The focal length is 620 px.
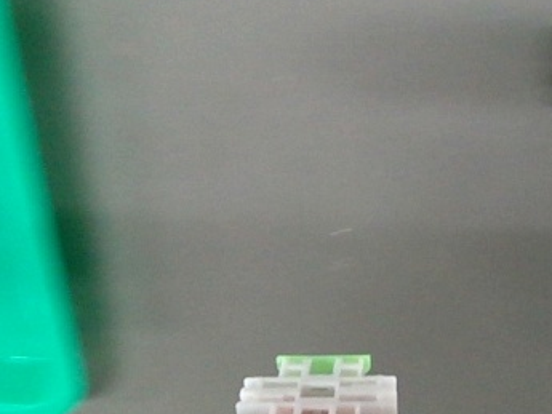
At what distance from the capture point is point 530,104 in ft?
0.89

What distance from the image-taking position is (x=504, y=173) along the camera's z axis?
0.942 ft

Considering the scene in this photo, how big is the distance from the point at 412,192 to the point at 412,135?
0.03 meters

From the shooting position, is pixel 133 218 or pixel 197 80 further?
pixel 133 218

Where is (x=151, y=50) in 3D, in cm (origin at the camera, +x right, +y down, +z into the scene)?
(-5.4, -6.9, 29.0)

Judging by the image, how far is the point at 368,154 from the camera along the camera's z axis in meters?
0.29

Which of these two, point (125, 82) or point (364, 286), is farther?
point (364, 286)

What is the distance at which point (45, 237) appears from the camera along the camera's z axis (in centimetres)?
31.3

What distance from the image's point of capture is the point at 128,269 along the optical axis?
0.35 metres

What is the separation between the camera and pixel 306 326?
0.35 meters

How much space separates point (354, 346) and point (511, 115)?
155 mm

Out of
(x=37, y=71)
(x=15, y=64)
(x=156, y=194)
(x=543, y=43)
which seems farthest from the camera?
(x=156, y=194)

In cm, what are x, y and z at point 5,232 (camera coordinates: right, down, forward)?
(-14.0, 1.4, 34.6)

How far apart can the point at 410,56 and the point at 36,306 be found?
0.22m

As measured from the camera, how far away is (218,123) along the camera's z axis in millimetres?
300

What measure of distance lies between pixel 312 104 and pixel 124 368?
20.1 centimetres

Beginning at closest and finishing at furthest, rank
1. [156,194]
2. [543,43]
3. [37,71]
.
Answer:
[543,43] < [37,71] < [156,194]

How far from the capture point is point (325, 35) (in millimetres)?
274

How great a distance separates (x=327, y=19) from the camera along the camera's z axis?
0.888ft

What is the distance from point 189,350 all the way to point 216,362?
17 mm

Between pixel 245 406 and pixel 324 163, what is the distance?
0.18 metres

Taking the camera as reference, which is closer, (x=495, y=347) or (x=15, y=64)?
(x=15, y=64)

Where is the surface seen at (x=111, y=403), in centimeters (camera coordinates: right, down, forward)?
(-10.1, 12.3, 39.6)
